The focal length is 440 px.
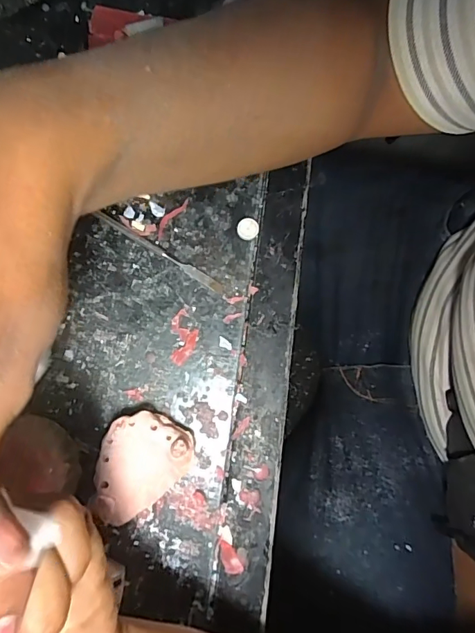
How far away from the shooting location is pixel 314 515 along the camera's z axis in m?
0.512

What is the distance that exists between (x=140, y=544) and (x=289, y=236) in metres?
0.228

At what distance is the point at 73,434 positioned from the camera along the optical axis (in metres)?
0.307

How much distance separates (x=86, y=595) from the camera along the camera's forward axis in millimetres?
203

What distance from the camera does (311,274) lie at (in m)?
0.510

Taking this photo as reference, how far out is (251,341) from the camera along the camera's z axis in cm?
32.0

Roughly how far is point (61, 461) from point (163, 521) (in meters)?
0.079

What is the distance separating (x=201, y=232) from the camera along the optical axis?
322 millimetres

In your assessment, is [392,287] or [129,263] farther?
[392,287]

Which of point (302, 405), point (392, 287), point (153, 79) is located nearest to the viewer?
point (153, 79)

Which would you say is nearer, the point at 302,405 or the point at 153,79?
the point at 153,79

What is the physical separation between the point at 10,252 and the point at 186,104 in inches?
3.30

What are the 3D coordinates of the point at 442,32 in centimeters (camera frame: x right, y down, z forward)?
(10.5, -14.6, 20.8)

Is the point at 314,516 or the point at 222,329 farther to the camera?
the point at 314,516

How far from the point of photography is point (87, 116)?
0.119 meters

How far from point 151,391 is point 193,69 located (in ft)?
0.724

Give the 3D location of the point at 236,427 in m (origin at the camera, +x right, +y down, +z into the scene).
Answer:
(-0.003, 0.071, 0.316)

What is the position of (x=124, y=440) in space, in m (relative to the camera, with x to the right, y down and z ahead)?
(-0.073, 0.075, 0.291)

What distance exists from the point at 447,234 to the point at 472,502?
0.245 meters

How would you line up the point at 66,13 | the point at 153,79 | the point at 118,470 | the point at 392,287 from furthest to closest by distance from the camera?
the point at 392,287
the point at 66,13
the point at 118,470
the point at 153,79

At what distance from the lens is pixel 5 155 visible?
105mm

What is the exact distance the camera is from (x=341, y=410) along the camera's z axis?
0.510 metres

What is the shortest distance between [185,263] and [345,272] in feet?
0.805
